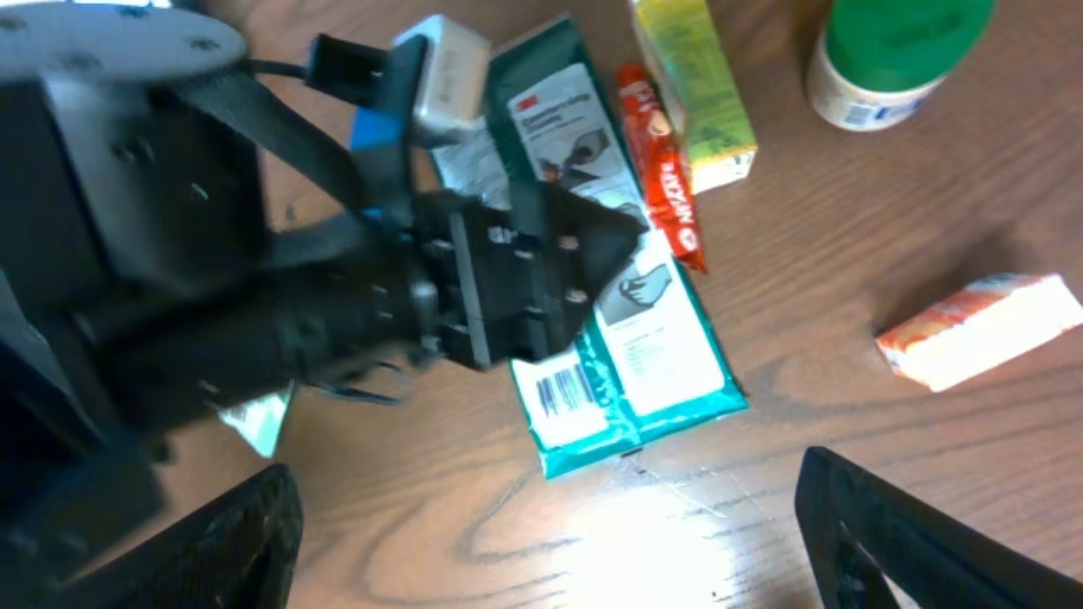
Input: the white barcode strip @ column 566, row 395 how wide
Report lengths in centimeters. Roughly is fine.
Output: The white barcode strip @ column 566, row 395: about 3 cm.
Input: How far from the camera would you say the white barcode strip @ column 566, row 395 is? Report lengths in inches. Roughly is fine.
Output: I'd say 14 in.
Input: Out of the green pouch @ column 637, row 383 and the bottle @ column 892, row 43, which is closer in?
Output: The bottle is closer to the camera.
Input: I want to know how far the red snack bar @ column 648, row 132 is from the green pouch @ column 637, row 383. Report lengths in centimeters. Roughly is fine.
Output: About 16 cm.
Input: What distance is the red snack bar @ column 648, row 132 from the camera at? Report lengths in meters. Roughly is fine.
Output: Roughly 0.36 m.
